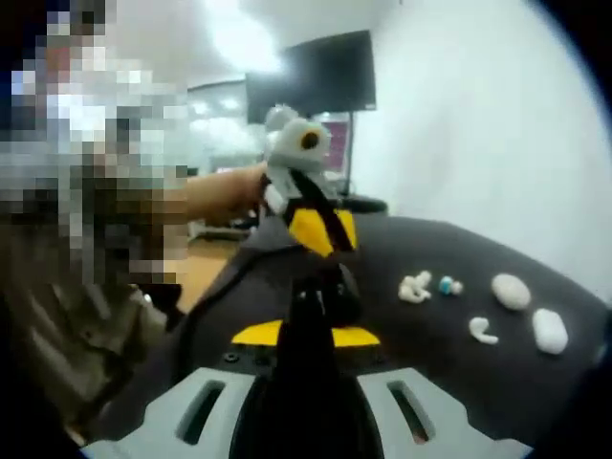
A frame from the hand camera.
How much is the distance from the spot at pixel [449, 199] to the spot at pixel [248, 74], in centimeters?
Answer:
113.7
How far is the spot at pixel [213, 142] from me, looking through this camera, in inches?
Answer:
93.9
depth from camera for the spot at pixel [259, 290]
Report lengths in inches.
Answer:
7.1
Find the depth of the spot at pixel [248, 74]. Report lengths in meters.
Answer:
0.796
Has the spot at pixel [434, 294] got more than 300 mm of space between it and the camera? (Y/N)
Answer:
N
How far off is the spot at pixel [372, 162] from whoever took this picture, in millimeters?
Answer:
1578
